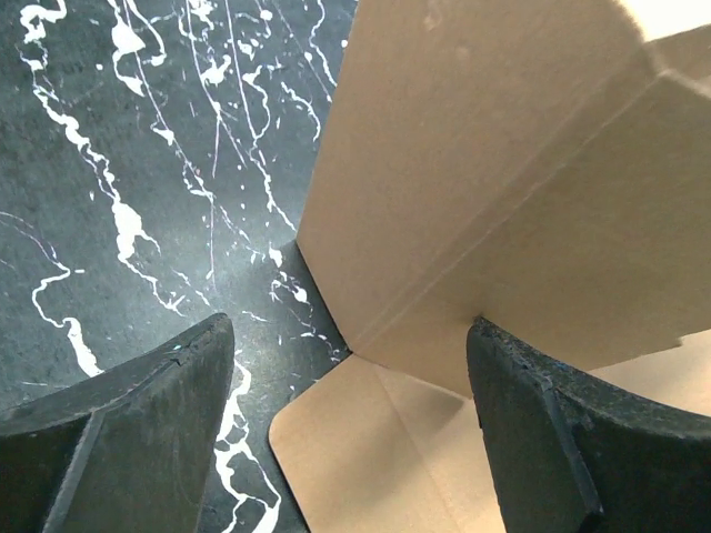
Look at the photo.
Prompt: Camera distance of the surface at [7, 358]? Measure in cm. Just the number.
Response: 18.7

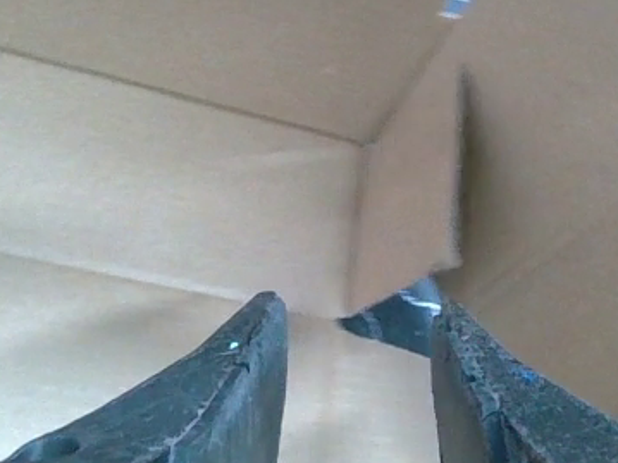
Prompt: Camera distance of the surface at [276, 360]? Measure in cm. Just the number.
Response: 13.6

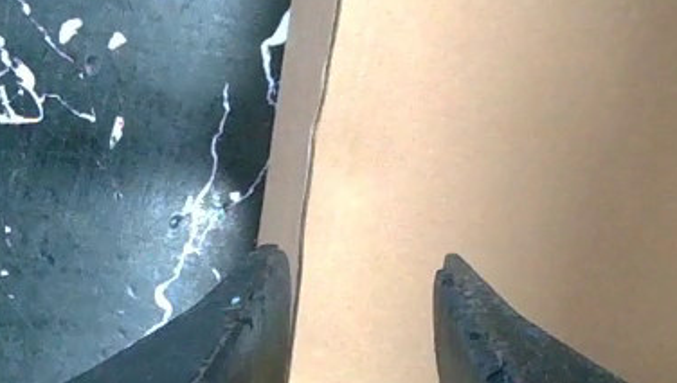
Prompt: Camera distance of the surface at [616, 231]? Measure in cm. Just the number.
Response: 25.6

